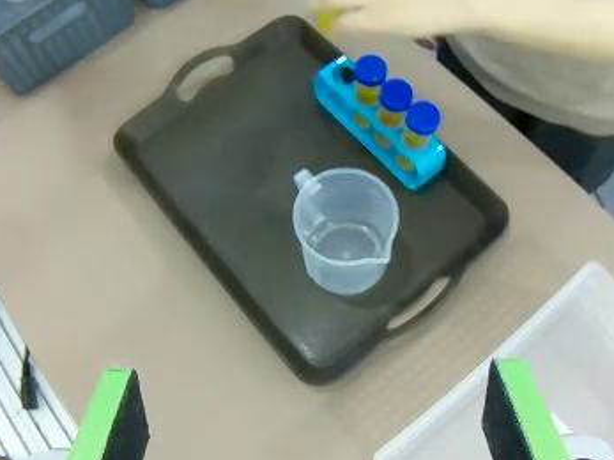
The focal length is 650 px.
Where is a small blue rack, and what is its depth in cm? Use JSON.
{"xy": [416, 167], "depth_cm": 66.6}
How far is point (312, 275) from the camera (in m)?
0.636
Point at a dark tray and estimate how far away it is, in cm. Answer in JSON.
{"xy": [220, 144], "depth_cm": 75.3}
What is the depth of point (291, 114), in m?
0.765
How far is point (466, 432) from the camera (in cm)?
60.1
